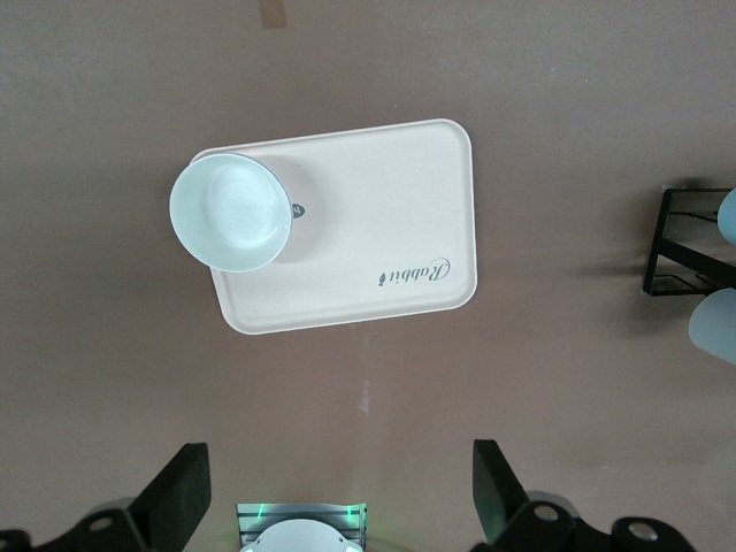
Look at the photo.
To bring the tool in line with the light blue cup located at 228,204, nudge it left.
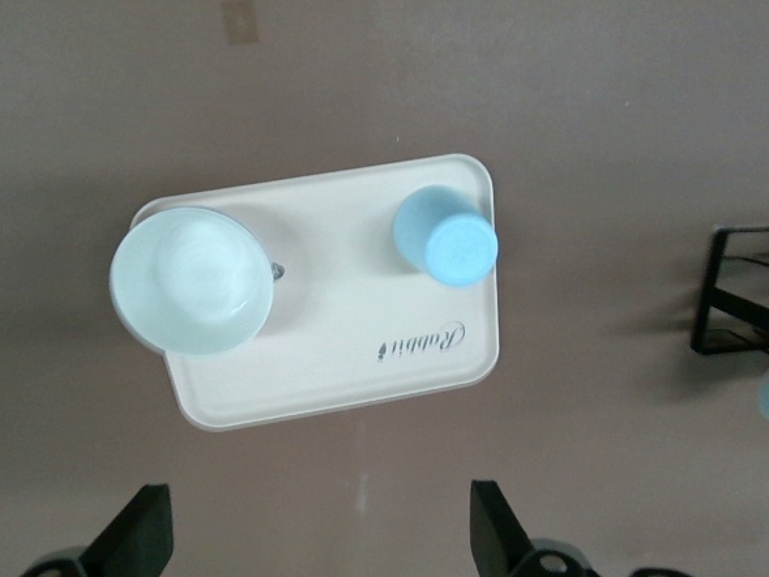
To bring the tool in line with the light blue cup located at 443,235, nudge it right.
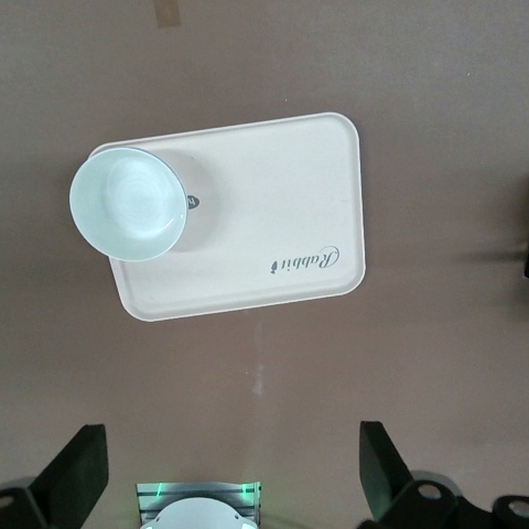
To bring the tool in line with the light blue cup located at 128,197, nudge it left.
